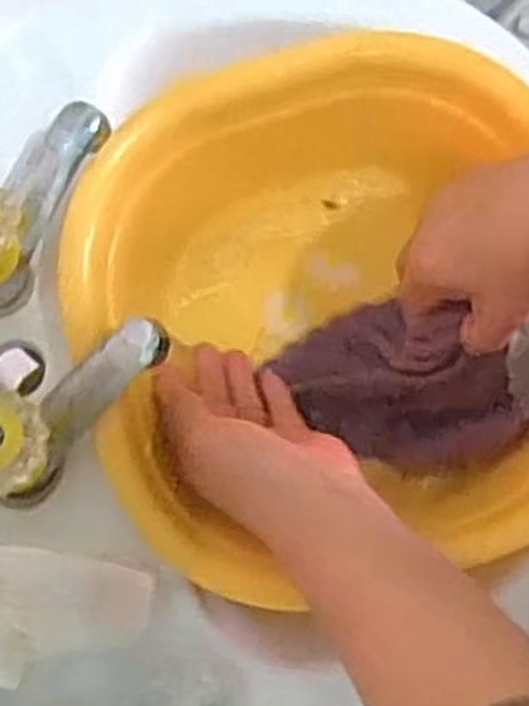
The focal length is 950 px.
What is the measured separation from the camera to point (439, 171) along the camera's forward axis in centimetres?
57.8

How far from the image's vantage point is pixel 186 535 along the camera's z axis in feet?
1.538

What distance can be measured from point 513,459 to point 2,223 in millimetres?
284

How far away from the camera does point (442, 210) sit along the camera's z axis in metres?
0.432

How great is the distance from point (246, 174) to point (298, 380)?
12.1 cm

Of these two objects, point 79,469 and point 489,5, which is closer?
point 79,469

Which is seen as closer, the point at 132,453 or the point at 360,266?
the point at 132,453

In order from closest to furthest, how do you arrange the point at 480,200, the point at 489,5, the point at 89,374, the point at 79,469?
the point at 480,200 < the point at 89,374 < the point at 79,469 < the point at 489,5

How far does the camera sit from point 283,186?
1.853ft

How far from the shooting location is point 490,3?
3.335 ft

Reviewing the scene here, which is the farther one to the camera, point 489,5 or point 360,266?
point 489,5

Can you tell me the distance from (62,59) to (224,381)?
20.8cm

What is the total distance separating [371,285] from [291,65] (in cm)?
13.9

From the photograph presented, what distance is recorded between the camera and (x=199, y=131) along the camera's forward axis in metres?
0.517

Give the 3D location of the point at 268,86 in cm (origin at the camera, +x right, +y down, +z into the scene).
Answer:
(0.2, -13.8, 50.6)

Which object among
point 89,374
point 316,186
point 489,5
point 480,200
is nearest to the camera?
point 480,200

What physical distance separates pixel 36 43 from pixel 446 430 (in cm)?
31.8

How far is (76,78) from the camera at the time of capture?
567mm

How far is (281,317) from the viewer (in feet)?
1.861

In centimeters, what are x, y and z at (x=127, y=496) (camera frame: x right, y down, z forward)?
(-6.8, 7.1, 46.6)

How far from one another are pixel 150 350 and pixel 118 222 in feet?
0.366

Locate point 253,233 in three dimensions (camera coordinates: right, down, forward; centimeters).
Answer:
(-0.6, -7.2, 58.0)

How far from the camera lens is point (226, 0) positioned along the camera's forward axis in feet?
1.873
